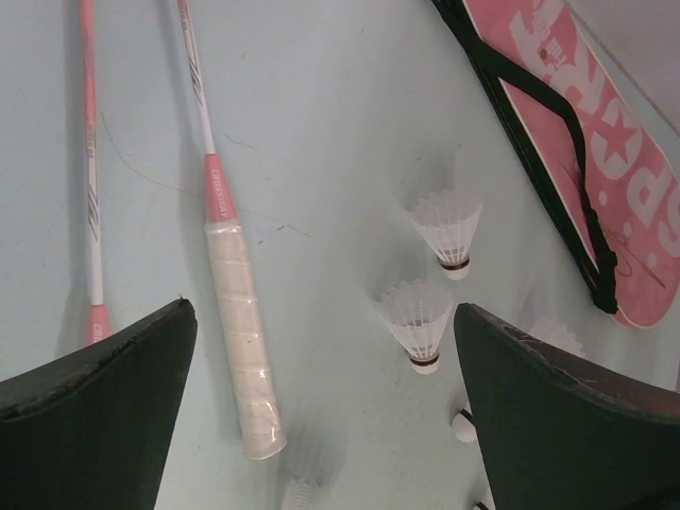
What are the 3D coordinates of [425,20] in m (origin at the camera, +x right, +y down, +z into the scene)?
(0.079, -0.217, 0.424)

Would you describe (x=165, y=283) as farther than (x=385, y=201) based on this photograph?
No

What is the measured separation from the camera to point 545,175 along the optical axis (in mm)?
508

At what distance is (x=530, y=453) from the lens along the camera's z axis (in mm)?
92

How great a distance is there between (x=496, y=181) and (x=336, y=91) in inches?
8.19

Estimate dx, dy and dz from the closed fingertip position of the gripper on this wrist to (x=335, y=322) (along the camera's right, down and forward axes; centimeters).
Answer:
(0.3, 3.6, 21.9)

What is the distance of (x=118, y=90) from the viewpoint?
0.912 ft

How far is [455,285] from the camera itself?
1.465 feet

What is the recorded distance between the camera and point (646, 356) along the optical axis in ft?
2.22

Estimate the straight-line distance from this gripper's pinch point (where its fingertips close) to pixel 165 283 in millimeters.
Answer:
180

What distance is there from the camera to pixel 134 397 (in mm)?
105

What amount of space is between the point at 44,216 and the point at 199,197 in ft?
0.30

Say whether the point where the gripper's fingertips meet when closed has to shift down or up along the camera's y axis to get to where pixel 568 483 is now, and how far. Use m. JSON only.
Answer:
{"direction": "down", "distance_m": 0.021}

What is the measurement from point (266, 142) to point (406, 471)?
31.0 cm

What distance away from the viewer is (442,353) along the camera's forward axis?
1.435ft

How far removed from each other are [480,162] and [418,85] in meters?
0.11

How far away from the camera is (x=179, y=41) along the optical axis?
299 mm

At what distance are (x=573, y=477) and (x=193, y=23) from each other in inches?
12.97

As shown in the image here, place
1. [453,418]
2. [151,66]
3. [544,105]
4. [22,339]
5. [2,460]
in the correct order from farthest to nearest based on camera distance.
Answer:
[544,105], [453,418], [151,66], [22,339], [2,460]

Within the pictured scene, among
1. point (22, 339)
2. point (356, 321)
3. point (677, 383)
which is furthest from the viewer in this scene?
point (677, 383)

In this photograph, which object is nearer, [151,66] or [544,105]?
[151,66]

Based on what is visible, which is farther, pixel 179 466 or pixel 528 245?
pixel 528 245

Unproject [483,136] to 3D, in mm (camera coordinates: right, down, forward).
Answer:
(147, -121, 471)

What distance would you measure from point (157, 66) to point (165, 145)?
5.1 centimetres

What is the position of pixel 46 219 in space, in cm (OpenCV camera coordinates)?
(-16.9, -2.1, 25.6)

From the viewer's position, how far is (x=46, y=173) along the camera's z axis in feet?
0.84

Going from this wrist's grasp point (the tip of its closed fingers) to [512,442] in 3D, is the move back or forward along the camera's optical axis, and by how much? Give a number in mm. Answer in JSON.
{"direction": "back", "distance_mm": 49}
